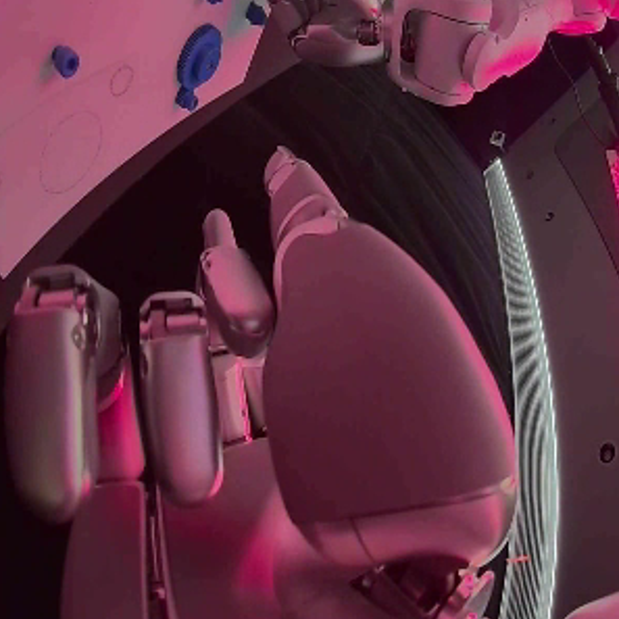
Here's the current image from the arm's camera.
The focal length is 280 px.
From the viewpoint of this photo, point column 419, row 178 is one hundred forty-eight centimetres away.
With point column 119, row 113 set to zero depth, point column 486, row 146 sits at two hundred eleven centimetres.
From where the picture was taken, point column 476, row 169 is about two hundred twenty-five centimetres away.
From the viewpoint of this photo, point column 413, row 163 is one hundred fifty centimetres away.
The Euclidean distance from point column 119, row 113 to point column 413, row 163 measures one hundred sixty-three centimetres.
